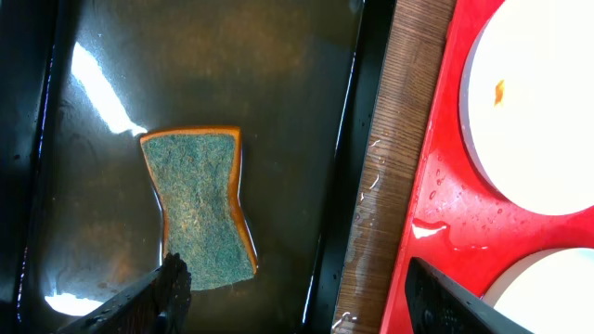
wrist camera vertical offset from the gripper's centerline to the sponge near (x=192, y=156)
4 millimetres up.

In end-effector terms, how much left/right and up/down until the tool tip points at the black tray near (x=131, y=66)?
98 millimetres left, 48 millimetres up.

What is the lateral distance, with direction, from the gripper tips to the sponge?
58 millimetres left.

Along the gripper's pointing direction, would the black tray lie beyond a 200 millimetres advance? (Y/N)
N.

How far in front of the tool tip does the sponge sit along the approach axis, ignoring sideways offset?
82 millimetres.

